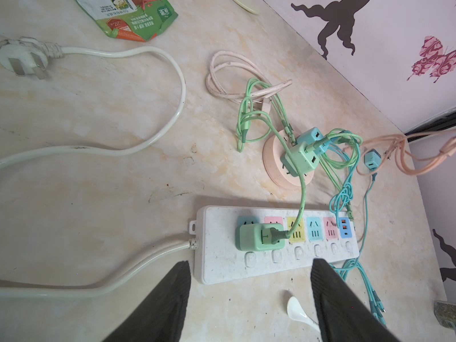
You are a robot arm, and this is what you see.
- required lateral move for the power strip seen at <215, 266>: left
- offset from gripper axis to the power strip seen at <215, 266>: 0.035 metres left, 0.102 metres down
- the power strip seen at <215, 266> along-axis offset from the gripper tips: 0.079 metres
